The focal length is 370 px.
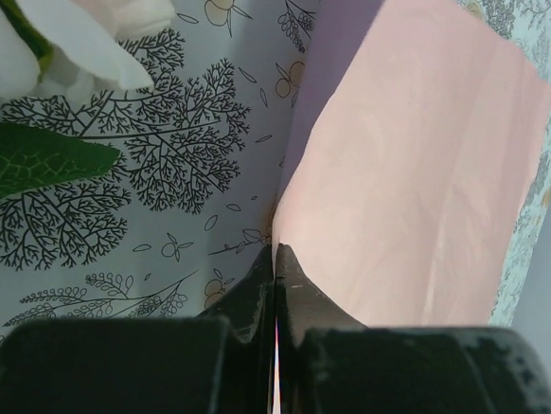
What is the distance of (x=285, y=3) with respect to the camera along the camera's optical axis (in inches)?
5.83

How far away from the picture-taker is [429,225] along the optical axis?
0.926ft

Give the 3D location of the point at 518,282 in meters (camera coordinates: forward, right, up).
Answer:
(0.644, 0.430, -0.134)

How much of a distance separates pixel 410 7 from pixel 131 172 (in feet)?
0.59

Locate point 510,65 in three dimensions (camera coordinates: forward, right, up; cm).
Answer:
(33.0, 21.3, 12.8)

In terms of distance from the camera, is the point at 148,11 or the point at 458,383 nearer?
the point at 458,383

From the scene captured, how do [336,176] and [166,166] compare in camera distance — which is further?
[336,176]

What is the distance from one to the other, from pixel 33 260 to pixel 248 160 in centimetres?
8.4

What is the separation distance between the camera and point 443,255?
31.2 cm

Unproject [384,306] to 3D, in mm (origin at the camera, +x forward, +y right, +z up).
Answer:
(259, 77, -70)

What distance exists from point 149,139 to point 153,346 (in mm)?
103

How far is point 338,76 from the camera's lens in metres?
0.18

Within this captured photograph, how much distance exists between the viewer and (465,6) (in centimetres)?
24.9

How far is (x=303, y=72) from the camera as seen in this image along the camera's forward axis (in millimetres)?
164

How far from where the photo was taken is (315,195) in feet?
0.61

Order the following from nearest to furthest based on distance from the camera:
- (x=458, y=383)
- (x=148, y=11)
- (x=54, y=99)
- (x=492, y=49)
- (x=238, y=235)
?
(x=458, y=383) → (x=148, y=11) → (x=54, y=99) → (x=238, y=235) → (x=492, y=49)

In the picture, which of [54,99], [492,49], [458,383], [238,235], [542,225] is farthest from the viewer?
[542,225]

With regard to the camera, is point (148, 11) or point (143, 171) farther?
point (143, 171)

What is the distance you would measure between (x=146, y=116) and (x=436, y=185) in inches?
8.90

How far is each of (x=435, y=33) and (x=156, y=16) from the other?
21.2 cm

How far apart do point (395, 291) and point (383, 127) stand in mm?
121

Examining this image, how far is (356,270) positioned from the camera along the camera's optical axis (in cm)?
22.5

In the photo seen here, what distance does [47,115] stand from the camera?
4.06 inches
